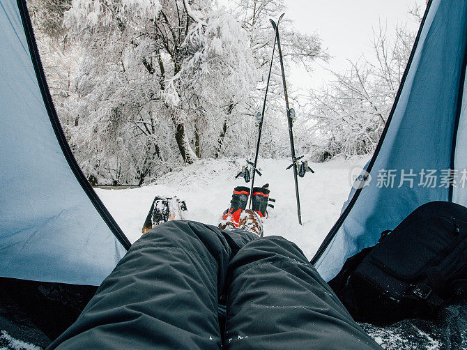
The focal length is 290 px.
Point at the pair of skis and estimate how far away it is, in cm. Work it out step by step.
Pixel: (288, 116)
Edges: (271, 19), (298, 222)
Size in the image = √((298 − 271)² + (222 − 19)²) = 205 px
Physical size ≈ 160.0 cm
Distance = focal length × physical size / size in the image = 290 × 160.0 / 205 = 226.3 cm
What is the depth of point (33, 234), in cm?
110.4
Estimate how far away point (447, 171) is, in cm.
133.9
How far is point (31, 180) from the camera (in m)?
1.080
